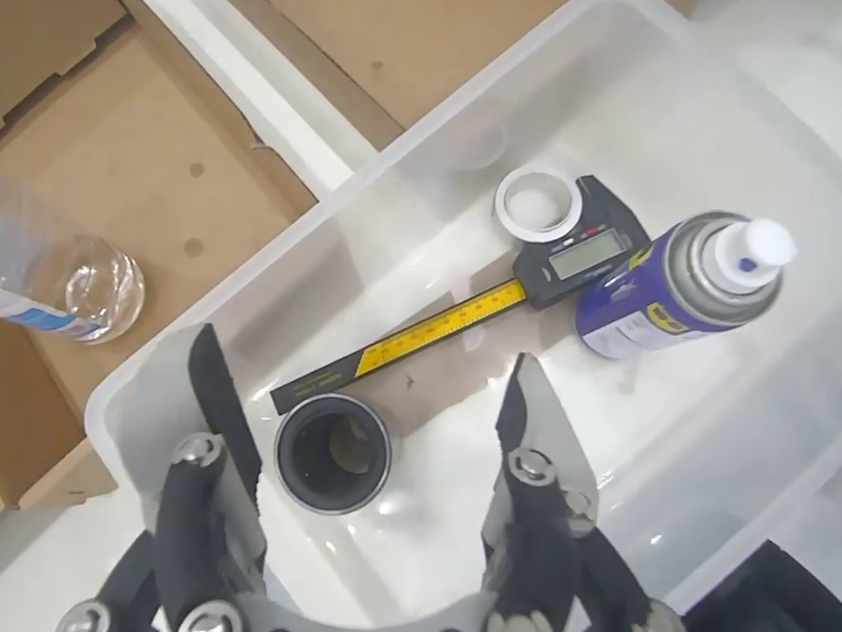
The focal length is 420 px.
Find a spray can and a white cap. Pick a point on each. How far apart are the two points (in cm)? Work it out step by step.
Spray can: at (709, 276), depth ≈ 13.5 cm
White cap: at (744, 256), depth ≈ 12.4 cm
Difference in the image plane ≈ 0.5 cm
Depth difference = 13.5 - 12.4 = 1.1 cm
Total distance = sqrt(difference in the image plane^2 + depth difference^2) = sqrt(0.5^2 + 1.1^2) = 1.2 cm
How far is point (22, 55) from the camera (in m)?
0.291
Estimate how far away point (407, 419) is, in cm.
24.5
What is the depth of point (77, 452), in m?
0.198
